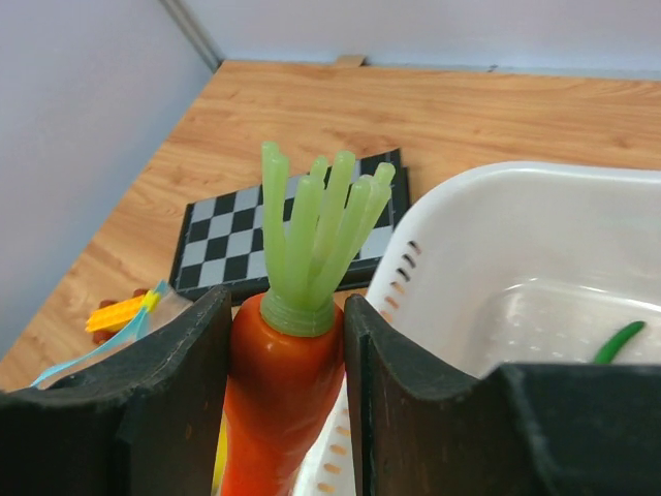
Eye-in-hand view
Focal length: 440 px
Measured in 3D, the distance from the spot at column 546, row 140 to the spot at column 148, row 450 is 540mm.
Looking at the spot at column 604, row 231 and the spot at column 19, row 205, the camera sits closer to the spot at column 604, row 231.
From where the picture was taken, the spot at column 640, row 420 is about 33mm away.
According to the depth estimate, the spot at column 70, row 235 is 773mm from the camera.
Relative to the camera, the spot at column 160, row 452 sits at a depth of 69mm.
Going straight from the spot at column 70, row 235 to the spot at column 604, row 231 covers 801mm.
